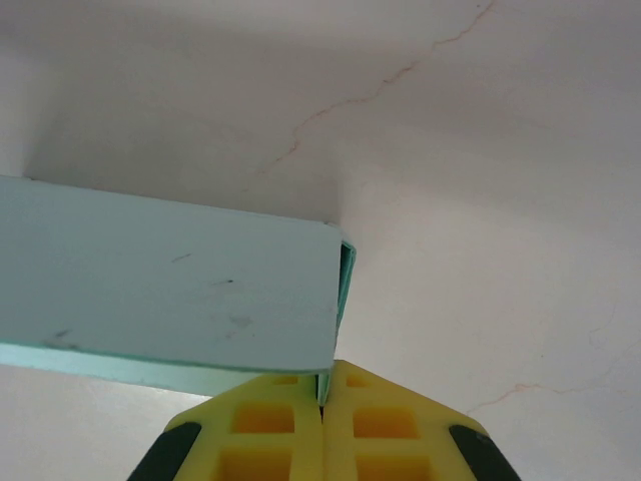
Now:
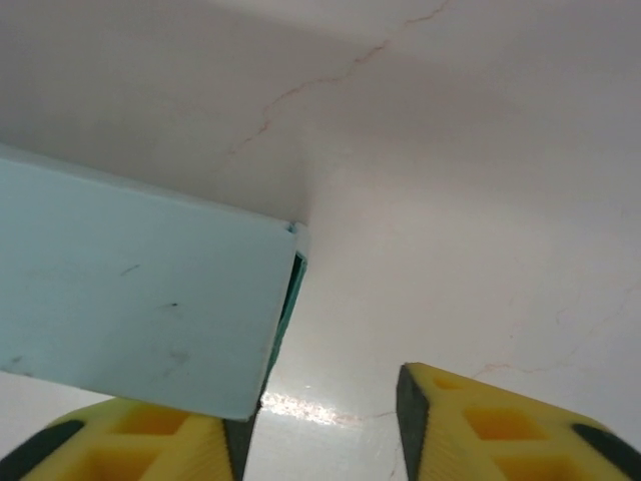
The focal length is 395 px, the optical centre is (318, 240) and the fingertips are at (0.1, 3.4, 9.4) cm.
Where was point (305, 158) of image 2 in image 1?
[335, 175]
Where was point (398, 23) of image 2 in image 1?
[426, 44]
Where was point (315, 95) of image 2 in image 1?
[345, 115]
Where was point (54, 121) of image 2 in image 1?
[91, 147]
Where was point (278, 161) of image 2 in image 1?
[309, 179]
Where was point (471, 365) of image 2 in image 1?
[500, 384]
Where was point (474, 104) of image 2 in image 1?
[501, 121]
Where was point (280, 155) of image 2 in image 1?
[311, 173]
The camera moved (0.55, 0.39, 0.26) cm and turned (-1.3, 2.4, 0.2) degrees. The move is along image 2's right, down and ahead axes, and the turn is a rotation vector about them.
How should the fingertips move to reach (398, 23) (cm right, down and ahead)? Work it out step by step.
Same point in image 1: (426, 44)
Lens distortion: small
Without the rotation = (426, 44) rotated by (1.3, -2.4, -0.2) degrees = (409, 34)
Parallax in x = 409 − 398 = 11 px
Pixels from centre = 409 − 318 = 91 px
Depth = (focal length × move right − pixels from centre × move ahead) / parallax = (395 × 0.55 − 91 × 0.26) / 11 = (217.25 − 23.66) / 11 = 193.59 / 11 = 17.6 cm
Right of the camera = (x − centre x) × depth / focal length = (398 − 318) × 17.6 / 395 = 3.6 cm
Down from the camera = (y − centre y) × depth / focal length = (23 − 240) × 17.6 / 395 = -9.7 cm
Offset = (right, down, depth) − fingertips = (3.6, -9.7, 17.6) − (0.1, 3.4, 9.4) = (3.5, -13.1, 8.2) cm
Is that point where the fingertips would close? no
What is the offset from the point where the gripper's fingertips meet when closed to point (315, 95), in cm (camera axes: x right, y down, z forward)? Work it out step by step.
Same point in image 1: (345, 115)
Lens distortion: small, but there's too little parallax to triangulate reliably
Estimated depth ≈ 18.0 cm
Right of the camera = (x − centre x) × depth / focal length = (315 − 318) × 18.0 / 395 = -0.1 cm
Down from the camera = (y − centre y) × depth / focal length = (95 − 240) × 18.0 / 395 = -6.6 cm
Offset = (right, down, depth) − fingertips = (-0.1, -6.6, 18.0) − (0.1, 3.4, 9.4) = (-0.2, -10.0, 8.6) cm
Is that point where the fingertips would close? no
